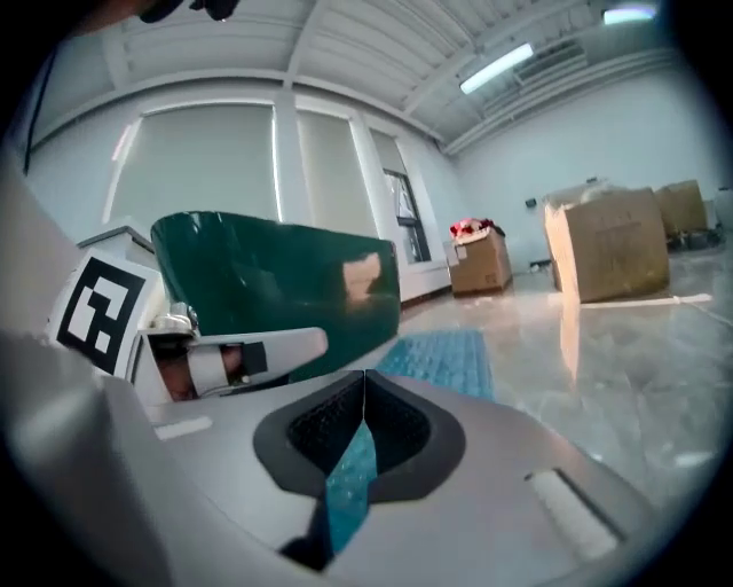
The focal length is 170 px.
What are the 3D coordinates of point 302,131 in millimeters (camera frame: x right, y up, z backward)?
(-711, 1728, -1461)

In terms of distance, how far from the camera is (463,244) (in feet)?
4.541

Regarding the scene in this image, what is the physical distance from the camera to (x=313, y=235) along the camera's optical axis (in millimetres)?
593

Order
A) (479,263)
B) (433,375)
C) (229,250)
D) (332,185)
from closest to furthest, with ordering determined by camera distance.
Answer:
(229,250) → (433,375) → (479,263) → (332,185)

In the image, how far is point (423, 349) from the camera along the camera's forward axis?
691 millimetres

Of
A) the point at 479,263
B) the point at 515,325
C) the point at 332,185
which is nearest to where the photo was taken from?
the point at 515,325

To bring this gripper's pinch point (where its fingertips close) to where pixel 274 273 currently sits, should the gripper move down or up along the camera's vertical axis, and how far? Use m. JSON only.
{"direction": "up", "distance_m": 0.099}

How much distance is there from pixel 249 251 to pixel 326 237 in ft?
0.926

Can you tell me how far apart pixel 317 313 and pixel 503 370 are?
615 millimetres

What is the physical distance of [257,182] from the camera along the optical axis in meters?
1.208

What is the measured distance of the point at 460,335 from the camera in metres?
0.716

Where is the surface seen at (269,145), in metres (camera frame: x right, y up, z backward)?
(-0.935, 1.370, -1.250)

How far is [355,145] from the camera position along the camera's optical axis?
1800 mm

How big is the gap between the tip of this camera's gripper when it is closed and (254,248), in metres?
0.504

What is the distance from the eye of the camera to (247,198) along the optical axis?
3.839 feet

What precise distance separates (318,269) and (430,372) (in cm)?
51.0

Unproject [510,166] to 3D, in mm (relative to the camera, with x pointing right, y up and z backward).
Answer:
(2368, 2022, -2047)

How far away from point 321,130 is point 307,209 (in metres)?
1.236

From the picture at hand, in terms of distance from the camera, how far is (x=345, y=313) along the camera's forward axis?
699 millimetres

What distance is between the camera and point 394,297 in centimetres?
95.2

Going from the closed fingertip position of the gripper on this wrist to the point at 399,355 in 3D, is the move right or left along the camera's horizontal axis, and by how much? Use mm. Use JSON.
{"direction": "right", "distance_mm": 137}

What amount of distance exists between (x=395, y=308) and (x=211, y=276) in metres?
0.835

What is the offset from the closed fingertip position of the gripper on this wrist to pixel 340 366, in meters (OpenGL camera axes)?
(-0.105, -0.272, -0.580)

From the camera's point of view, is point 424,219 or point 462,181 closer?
point 424,219

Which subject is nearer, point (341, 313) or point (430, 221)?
point (341, 313)

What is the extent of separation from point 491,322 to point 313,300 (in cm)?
82.4

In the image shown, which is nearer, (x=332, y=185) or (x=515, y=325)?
(x=515, y=325)
